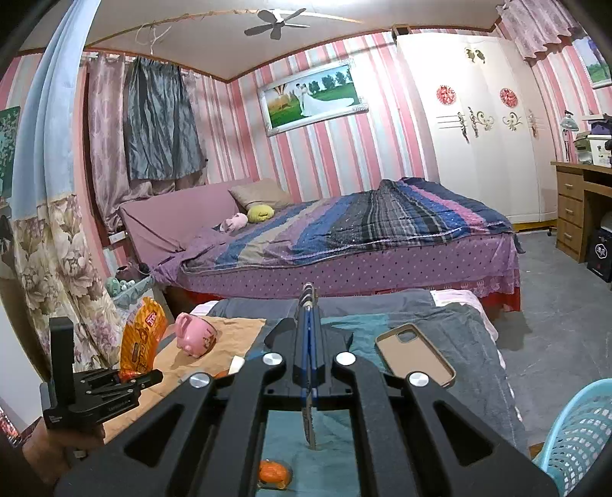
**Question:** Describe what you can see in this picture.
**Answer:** I see a bedroom with a large bed, a white wardrobe and curtains, with a gripper in front reaching over a cloth-covered surface that holds a pink pig-shaped object, an orange snack bag and a tan tray-like item, while a hand holds another device at the left.

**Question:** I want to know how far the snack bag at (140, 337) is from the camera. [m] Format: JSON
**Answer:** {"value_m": 0.22}

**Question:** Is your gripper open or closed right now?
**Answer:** My gripper looks closed, with its fingers together in the middle of the view.

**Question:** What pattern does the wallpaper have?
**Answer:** The wallpaper has vertical stripes in pink, white and red tones.

